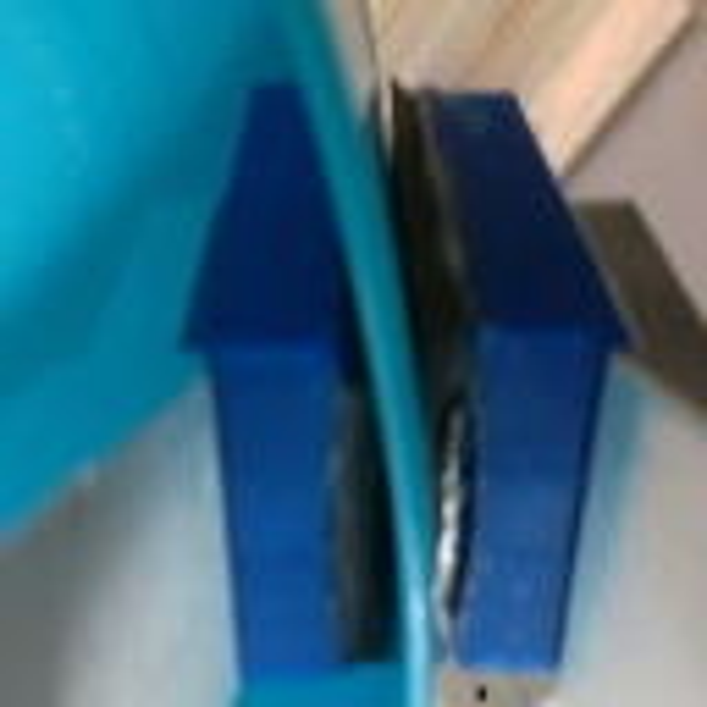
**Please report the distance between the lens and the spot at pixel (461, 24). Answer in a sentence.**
It's about 65.0 cm away.

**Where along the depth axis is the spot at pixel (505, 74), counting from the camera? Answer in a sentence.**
The depth is 67.9 cm.

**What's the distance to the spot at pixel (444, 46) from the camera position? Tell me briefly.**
About 65.7 cm from the camera.

